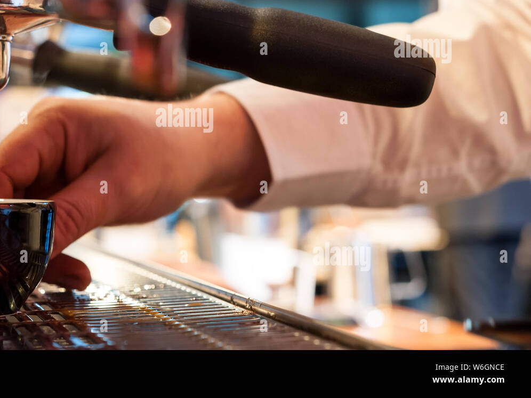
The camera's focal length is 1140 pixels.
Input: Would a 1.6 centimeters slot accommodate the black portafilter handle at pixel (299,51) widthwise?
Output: nope
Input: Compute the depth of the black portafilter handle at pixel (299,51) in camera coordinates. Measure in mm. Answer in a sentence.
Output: The black portafilter handle at pixel (299,51) sits 453 millimeters from the camera.
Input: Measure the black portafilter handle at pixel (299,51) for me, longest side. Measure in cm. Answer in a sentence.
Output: The span of the black portafilter handle at pixel (299,51) along its longest direction is 12.7 centimeters.
